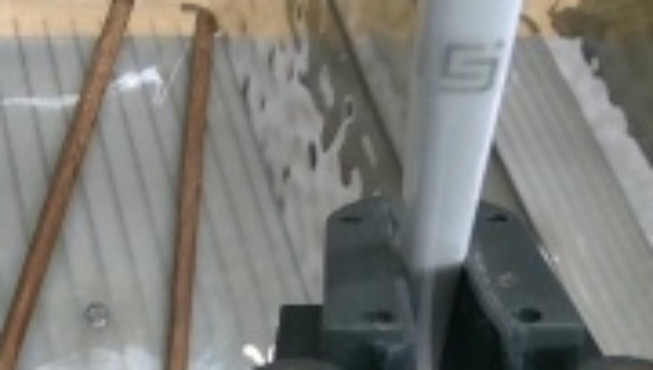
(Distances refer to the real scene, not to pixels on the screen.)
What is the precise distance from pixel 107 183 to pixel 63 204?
19mm

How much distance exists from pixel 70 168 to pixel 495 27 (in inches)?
8.55

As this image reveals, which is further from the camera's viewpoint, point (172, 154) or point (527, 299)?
point (172, 154)

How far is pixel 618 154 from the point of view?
386 mm

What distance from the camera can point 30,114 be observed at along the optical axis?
273mm

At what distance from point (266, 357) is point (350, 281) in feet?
0.588

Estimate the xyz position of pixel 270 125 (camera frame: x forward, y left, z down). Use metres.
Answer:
(0.296, 0.021, -0.022)

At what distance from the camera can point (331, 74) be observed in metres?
0.256

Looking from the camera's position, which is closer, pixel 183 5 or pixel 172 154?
pixel 172 154

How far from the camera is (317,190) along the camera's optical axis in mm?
270

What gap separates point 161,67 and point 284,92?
0.180ft

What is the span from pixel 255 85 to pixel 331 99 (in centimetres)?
5.5

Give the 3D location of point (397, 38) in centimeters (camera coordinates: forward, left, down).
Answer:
(28.4, -2.6, -5.3)

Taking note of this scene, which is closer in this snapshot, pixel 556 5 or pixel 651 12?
pixel 651 12

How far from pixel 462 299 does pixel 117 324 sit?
0.586 ft

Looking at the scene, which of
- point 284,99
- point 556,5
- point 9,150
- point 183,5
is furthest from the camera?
point 556,5

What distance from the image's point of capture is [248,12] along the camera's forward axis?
0.305m

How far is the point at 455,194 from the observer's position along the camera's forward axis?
0.084 m

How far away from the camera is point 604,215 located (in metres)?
0.371

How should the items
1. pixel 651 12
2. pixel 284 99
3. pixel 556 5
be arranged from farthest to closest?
pixel 556 5 > pixel 651 12 > pixel 284 99

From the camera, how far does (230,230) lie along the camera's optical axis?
0.920 feet

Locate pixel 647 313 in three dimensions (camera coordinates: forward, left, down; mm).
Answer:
(349, -145, 58)

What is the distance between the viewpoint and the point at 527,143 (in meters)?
0.374
